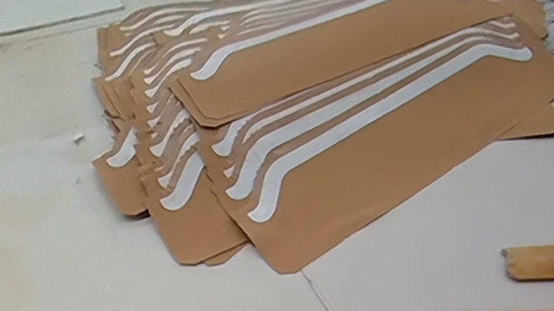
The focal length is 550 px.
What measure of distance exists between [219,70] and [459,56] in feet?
0.871

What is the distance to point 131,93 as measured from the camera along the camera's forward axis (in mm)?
540

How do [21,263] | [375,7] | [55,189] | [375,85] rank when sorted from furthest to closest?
[375,7], [375,85], [55,189], [21,263]

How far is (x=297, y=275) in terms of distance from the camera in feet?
1.433

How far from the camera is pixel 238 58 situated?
576mm

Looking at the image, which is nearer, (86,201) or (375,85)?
(86,201)

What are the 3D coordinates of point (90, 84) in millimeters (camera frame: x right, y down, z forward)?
(-199, -76, 588)

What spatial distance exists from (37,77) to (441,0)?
0.483 metres

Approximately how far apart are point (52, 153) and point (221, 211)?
0.583 feet

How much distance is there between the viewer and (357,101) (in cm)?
55.9

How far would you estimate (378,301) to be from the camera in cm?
42.5

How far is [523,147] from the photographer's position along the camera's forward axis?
0.529m

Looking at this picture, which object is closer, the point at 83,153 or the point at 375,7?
the point at 83,153

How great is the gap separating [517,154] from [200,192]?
0.992 feet

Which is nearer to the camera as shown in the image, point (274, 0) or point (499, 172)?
point (499, 172)

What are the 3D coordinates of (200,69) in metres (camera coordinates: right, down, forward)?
(-0.078, -0.087, 0.562)

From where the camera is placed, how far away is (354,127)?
537 millimetres

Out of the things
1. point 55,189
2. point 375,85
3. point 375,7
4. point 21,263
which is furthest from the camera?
point 375,7

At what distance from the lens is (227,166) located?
1.623ft

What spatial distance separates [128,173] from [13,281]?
0.411 feet

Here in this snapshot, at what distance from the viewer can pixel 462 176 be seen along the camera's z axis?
51.0 centimetres

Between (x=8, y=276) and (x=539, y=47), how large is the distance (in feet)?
1.931

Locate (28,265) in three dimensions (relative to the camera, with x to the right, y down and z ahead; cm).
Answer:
(-19.8, 8.8, 43.9)
